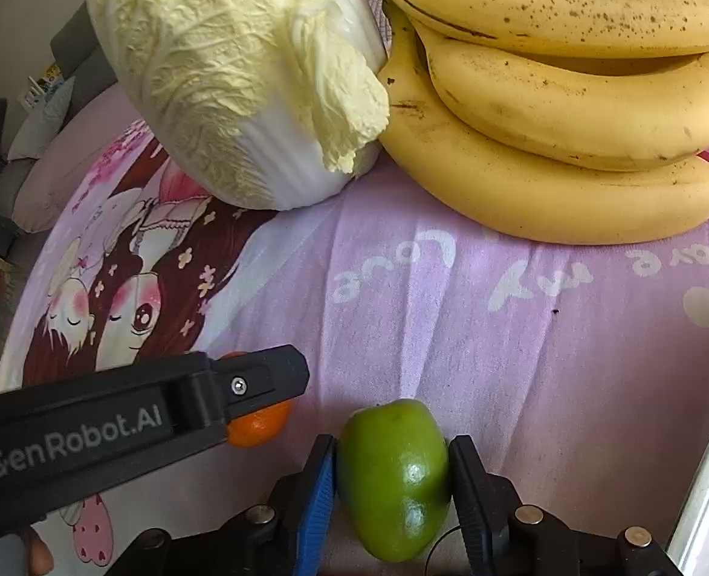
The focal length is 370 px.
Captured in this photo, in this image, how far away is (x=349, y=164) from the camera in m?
0.12

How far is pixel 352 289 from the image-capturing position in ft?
0.52

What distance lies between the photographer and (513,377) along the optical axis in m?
0.12

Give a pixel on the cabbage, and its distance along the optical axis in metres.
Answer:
[238, 59], 0.098 metres

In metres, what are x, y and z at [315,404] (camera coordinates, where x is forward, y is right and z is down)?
(0.144, -0.016, 0.046)

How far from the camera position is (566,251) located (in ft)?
0.45

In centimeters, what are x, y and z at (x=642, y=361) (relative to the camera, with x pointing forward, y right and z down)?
(10.2, 10.4, 2.2)

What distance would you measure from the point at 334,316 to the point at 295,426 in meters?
0.05

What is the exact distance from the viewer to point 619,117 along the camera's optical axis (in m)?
0.09

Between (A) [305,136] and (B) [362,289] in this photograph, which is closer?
(A) [305,136]

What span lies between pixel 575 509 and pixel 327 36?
166 millimetres

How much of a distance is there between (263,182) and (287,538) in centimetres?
13.9

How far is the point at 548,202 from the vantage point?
0.13 metres

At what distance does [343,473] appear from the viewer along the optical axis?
0.10 meters

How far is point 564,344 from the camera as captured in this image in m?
0.12

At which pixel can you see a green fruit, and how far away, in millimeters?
(394, 477), 92 millimeters

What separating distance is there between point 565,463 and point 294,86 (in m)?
0.16

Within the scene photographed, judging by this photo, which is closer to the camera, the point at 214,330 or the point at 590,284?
the point at 590,284

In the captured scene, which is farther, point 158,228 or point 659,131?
point 158,228
